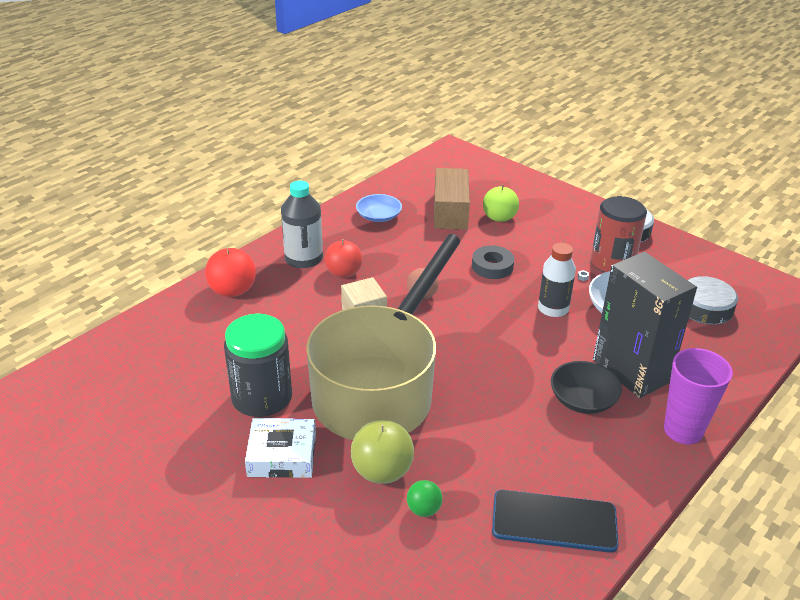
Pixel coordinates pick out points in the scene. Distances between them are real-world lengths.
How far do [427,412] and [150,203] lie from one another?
181.3 centimetres

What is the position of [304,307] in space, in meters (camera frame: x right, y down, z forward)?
(-0.148, 0.012, 1.377)

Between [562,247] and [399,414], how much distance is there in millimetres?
378

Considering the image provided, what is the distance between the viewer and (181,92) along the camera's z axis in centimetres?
337.8

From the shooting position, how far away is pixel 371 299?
1310 millimetres

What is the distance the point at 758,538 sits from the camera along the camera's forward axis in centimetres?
179.1

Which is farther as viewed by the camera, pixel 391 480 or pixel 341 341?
pixel 341 341

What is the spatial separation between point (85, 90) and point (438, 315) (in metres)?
2.511

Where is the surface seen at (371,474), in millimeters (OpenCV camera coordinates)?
(-34, 210, 1068)

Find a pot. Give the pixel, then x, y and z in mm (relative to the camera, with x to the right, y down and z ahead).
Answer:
(376, 360), at (-34, 87, 1277)

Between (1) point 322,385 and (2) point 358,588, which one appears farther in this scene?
(1) point 322,385

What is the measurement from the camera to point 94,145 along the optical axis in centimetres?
304.0

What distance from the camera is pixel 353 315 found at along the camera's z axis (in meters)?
1.231

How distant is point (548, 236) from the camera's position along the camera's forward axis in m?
1.543

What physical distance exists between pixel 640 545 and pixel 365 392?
0.372 metres

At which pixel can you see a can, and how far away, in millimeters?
(712, 301), 1347 millimeters

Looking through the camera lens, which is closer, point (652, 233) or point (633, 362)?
point (633, 362)

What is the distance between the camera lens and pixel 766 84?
351.5cm

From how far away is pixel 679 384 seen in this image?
3.634 ft
